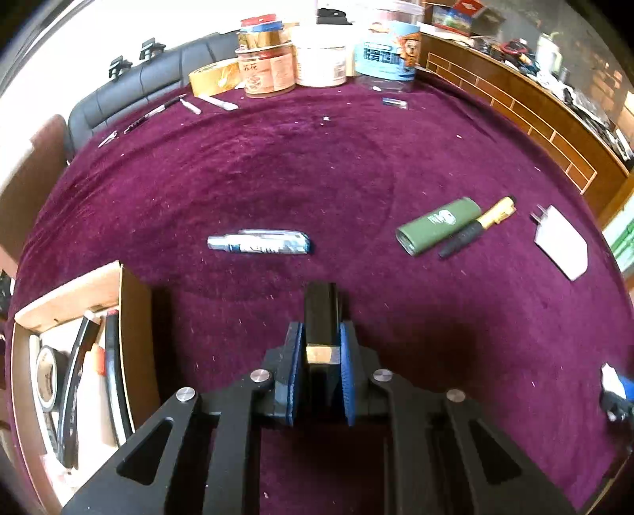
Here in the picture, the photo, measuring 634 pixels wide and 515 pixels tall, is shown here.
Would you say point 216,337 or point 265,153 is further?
point 265,153

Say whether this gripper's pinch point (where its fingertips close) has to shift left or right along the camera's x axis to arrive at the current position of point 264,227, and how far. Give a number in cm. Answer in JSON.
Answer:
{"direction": "left", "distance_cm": 3.7}

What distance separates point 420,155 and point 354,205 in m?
0.104

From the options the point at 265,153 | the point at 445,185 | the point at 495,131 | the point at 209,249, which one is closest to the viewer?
the point at 209,249

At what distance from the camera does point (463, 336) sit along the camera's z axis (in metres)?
0.124

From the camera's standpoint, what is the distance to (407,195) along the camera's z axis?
17.9 centimetres

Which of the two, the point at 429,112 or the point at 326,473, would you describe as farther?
the point at 429,112

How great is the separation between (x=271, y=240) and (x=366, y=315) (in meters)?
0.073

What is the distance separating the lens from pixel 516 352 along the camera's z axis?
4.52 inches

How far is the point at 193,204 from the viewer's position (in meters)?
0.181

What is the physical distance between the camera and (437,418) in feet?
0.198

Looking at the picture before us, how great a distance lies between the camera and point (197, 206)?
179 mm

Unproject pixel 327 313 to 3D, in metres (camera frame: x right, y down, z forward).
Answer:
(0.005, 0.022, 0.117)

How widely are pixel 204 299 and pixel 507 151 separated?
388 millimetres

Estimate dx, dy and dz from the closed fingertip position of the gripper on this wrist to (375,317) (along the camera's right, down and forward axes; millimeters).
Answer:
(32, -7, 3)

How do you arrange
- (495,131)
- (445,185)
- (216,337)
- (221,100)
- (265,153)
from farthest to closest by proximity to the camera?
(221,100), (495,131), (265,153), (445,185), (216,337)

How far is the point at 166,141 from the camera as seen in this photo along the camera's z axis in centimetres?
24.4

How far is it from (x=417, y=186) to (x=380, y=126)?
102 mm

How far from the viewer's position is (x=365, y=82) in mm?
300

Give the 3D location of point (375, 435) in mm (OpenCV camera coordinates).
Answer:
(29, 87, 101)

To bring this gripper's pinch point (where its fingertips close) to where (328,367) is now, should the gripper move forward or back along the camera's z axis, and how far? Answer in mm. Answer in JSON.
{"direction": "back", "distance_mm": 30}

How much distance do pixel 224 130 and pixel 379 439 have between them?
0.322 meters

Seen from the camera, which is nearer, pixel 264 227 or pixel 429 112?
pixel 264 227

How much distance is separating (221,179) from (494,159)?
304mm

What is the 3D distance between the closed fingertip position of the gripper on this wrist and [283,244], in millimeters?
57

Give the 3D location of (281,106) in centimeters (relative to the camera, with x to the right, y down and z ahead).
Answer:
(-4.8, -20.9, 26.4)

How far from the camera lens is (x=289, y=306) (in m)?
0.138
